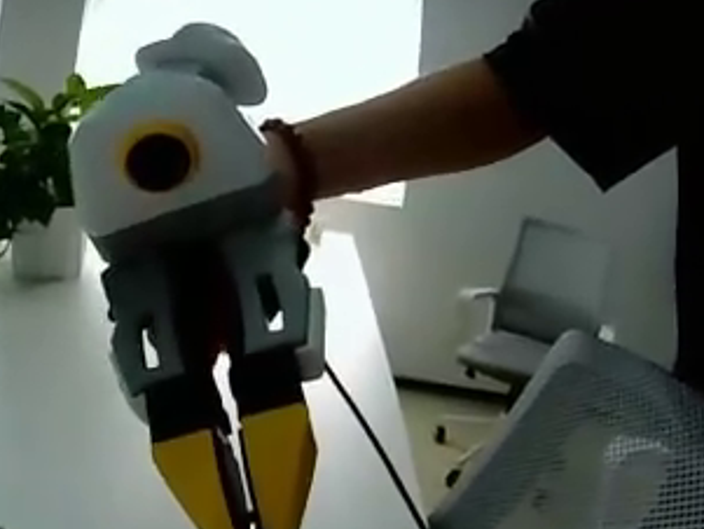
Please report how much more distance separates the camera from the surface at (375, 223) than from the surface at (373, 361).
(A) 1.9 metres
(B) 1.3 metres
A
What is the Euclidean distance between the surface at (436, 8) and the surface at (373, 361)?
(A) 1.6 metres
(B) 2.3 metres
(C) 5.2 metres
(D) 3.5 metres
B
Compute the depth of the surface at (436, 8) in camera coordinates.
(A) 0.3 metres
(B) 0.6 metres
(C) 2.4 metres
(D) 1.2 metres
C
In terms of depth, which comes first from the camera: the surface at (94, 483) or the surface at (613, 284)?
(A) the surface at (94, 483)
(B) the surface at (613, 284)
A
